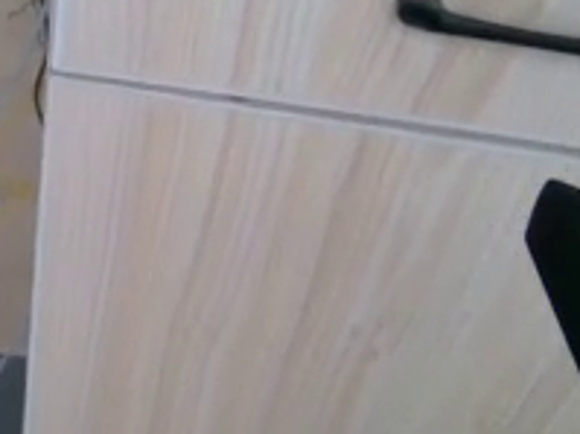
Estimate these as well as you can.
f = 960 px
Give the depth of pixel <24, 243> relative to the camera.
Answer:
Roughly 117.8 cm.
Give the depth of pixel <205, 167> relative to the camera.
Answer:
Roughly 50.9 cm.
Give the depth of pixel <444, 318> relative to the camera.
Answer:
Roughly 59.2 cm.
